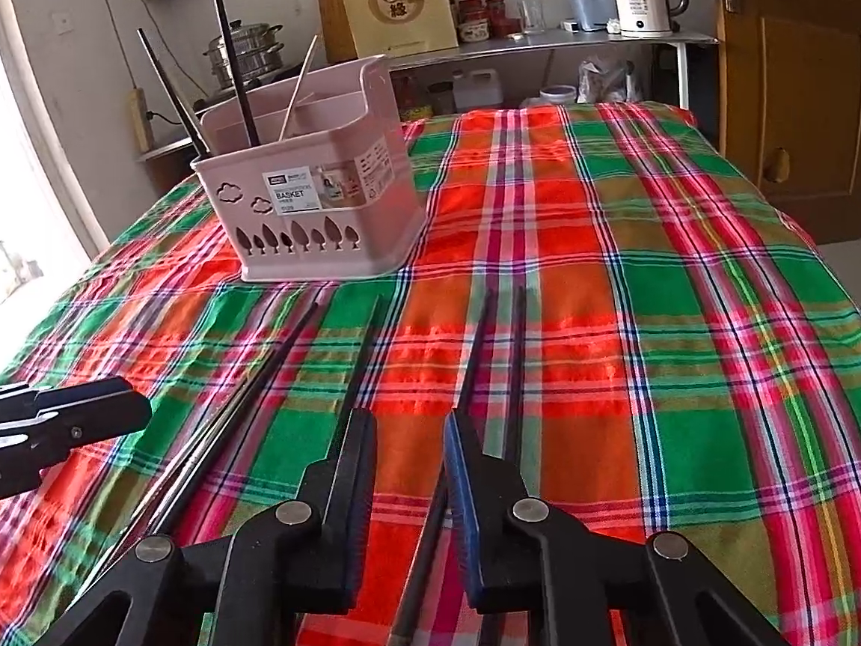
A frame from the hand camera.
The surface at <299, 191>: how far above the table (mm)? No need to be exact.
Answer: 69
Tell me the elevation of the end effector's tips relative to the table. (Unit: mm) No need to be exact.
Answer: 65
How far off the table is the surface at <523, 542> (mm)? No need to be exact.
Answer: 89
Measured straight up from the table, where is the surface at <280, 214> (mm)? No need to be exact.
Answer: 53
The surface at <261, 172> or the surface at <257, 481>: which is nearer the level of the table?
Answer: surface at <257, 481>
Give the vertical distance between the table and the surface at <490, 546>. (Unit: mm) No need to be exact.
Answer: 90
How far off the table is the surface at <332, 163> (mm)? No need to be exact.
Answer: 85
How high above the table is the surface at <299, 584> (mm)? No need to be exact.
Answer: 103
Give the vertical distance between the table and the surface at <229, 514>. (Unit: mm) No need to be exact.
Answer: 0
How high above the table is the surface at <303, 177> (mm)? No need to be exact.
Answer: 79
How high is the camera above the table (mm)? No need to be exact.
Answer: 170
